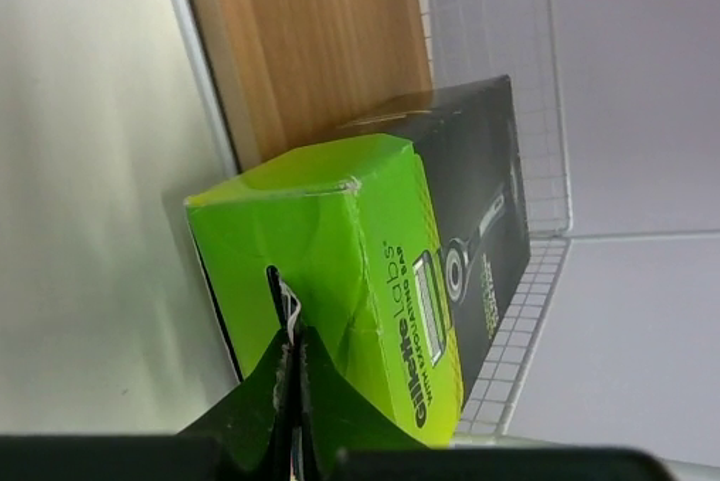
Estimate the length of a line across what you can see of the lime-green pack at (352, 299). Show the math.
Real size: about 6.8 cm
Edge pixels: (226, 328), (443, 280)
Apparent size = sqrt((443 - 226)^2 + (328 - 280)^2) = 222 px
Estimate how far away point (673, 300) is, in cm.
36.8
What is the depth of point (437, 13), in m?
0.343
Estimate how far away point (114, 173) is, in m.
0.154
